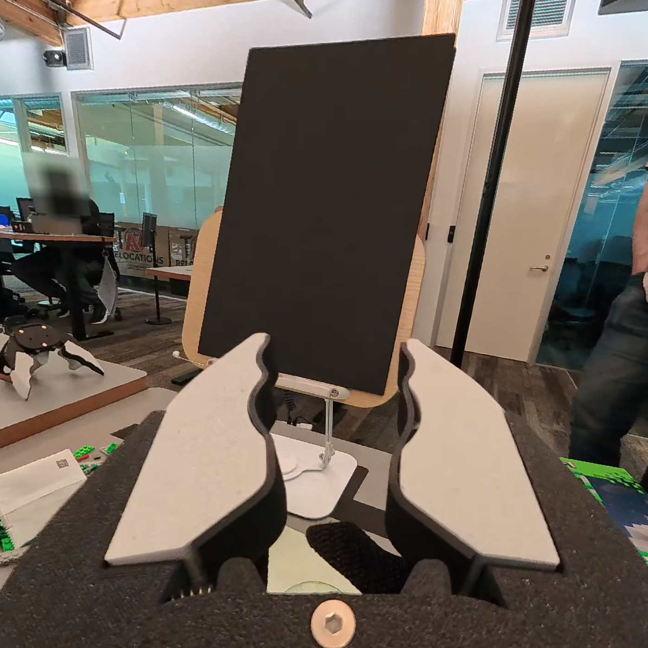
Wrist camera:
The estimated depth of the surface at 584,406 from the camera is 110.0 centimetres.
In the depth comparison of the surface at 444,84 and the surface at 644,72, the closer one is the surface at 444,84.
The segment joining the surface at 444,84 and the surface at 158,254 has a length of 531.1 centimetres.
The surface at 65,636 sits 4.8 centimetres from the camera.
In this image, the depth of the surface at 483,279 is roughly 360.3 centimetres.
In camera coordinates, the surface at 158,254 has a depth of 520.7 centimetres.
